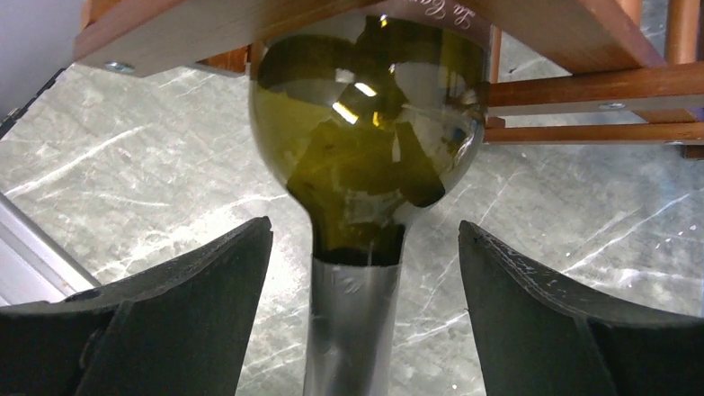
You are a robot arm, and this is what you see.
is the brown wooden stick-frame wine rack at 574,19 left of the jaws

No.

